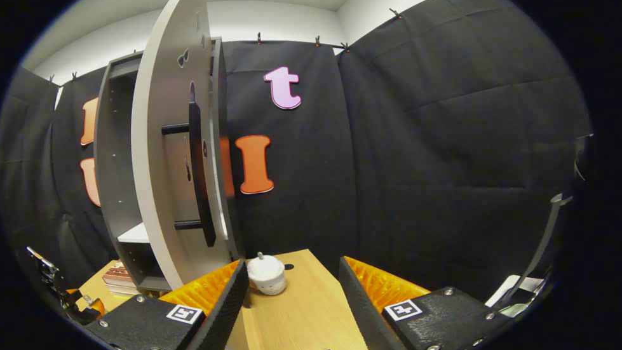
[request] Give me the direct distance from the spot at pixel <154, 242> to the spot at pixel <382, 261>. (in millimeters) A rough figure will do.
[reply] 1111 mm
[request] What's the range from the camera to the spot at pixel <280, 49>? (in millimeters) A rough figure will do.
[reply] 860 mm
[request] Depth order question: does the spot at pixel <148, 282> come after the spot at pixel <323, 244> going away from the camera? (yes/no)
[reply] no
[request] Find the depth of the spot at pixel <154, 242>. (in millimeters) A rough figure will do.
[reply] 108 mm
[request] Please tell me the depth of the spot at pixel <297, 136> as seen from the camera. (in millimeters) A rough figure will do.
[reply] 916 mm
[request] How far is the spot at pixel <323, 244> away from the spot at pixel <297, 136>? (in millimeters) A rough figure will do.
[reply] 622 mm
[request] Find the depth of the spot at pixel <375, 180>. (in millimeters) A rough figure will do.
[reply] 990 mm
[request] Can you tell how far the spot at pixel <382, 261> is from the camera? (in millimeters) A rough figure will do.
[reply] 971 mm
